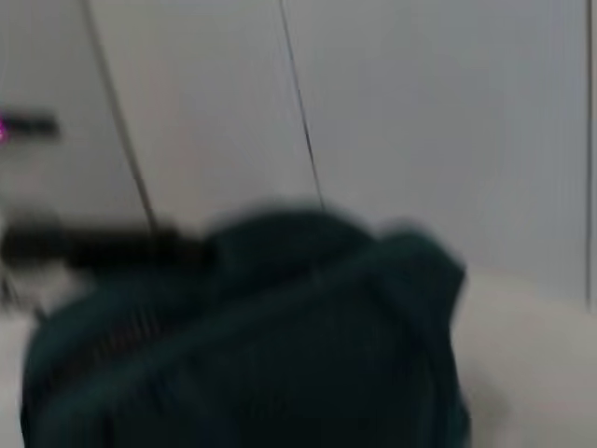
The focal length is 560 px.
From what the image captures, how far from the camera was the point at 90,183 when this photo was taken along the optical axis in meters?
1.33

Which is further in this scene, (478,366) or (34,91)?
(34,91)

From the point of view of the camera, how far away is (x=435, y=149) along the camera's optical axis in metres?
0.57

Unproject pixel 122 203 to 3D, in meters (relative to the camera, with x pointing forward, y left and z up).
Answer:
(1.369, 0.439, 0.055)

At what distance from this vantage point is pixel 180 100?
40.80 inches

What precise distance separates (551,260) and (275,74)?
427mm

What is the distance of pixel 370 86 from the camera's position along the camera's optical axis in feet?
2.01

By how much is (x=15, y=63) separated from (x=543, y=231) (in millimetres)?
1153

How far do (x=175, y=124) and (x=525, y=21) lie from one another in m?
0.77

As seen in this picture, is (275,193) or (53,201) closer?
(275,193)

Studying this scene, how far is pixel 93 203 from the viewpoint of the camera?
1338 mm

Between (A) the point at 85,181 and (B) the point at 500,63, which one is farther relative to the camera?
(A) the point at 85,181

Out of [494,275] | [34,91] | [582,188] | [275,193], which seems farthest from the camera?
[34,91]

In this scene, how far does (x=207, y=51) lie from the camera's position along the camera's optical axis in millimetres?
886

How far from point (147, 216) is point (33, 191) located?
259 mm

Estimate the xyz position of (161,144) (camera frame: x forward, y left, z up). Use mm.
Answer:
(1189, 300, 172)

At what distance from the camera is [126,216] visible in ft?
4.51

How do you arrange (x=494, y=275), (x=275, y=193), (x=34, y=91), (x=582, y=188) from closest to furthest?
(x=582, y=188) < (x=494, y=275) < (x=275, y=193) < (x=34, y=91)

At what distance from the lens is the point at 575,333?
50.0cm

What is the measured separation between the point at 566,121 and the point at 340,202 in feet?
1.08

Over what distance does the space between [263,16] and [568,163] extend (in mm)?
439

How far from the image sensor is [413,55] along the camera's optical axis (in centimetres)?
55.2

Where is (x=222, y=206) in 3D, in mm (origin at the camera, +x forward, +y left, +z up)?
(1045, 153, 36)
